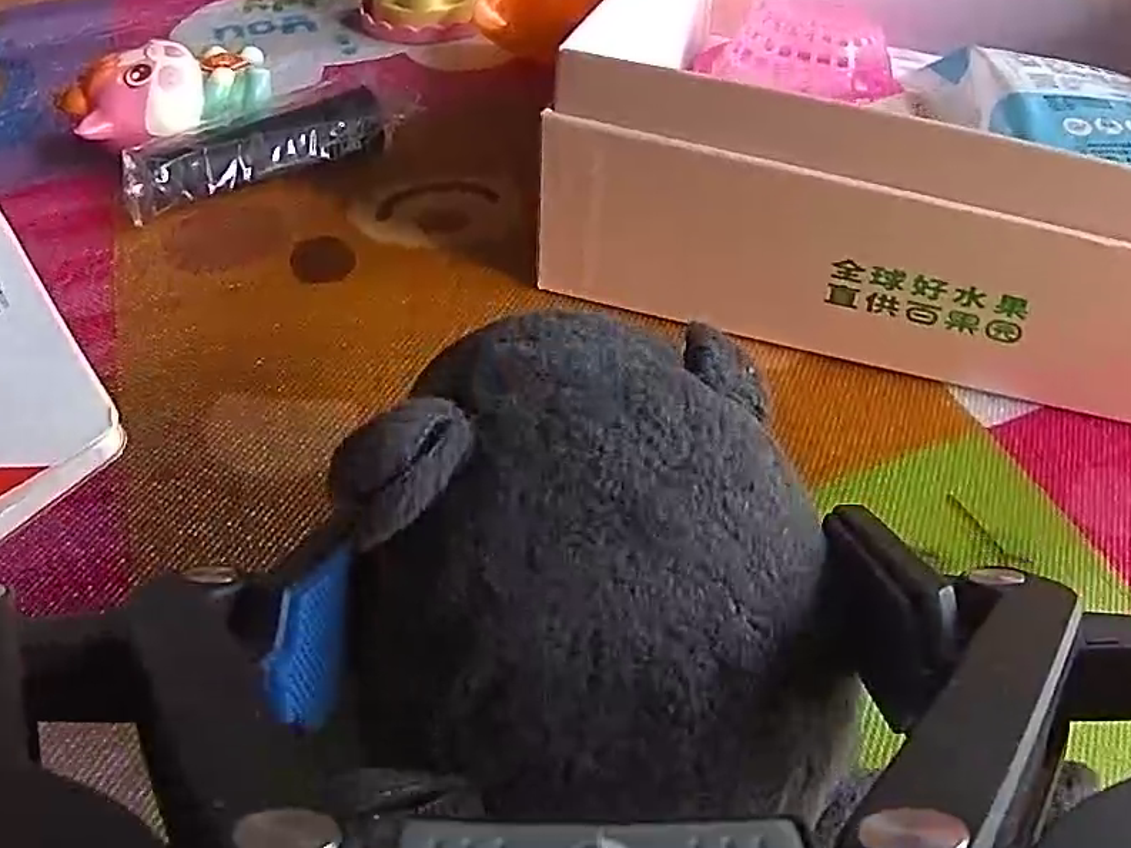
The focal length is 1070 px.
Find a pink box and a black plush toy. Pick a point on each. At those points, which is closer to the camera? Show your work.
Pink box: at (927, 280), depth ≈ 24.4 cm
Black plush toy: at (585, 565), depth ≈ 10.5 cm
Compare the depths: 10.5 < 24.4
Closer: black plush toy
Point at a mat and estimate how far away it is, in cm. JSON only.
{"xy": [1083, 492], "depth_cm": 22.9}
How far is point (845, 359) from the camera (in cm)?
26.5
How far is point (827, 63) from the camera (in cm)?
36.3
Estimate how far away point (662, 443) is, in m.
0.117
